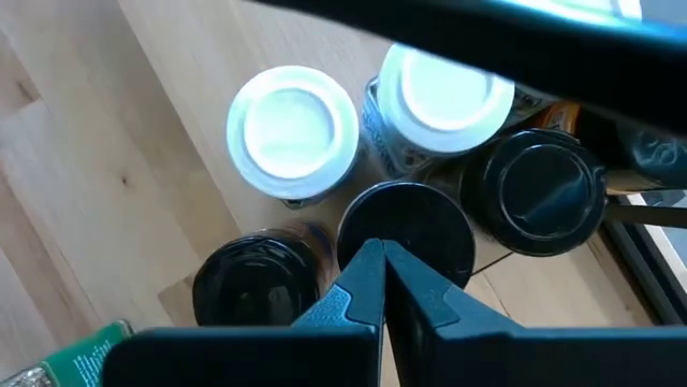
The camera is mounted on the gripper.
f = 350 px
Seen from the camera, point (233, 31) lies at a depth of 8.7 in.
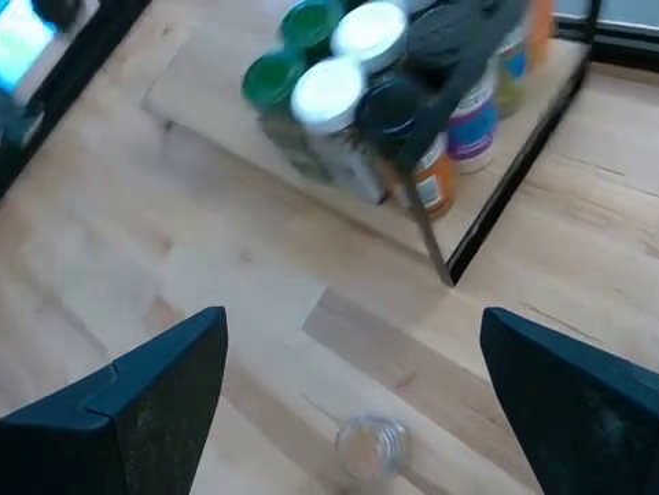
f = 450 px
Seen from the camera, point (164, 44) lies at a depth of 24.4 in.
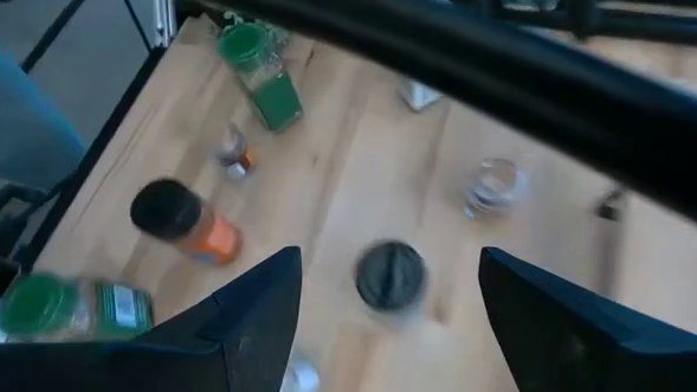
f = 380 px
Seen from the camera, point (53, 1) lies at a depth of 75.4 in.
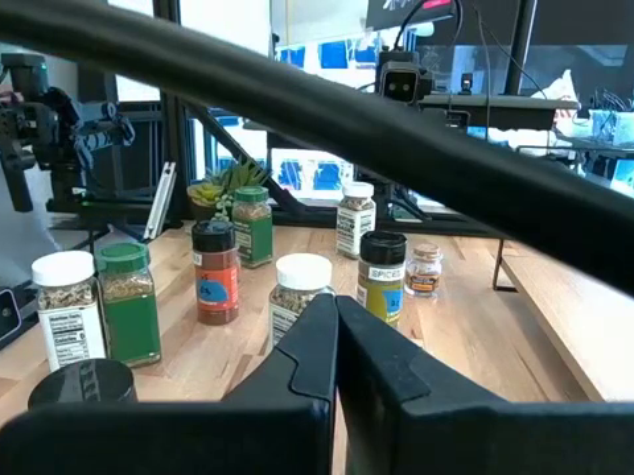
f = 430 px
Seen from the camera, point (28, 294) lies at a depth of 17.5 in.
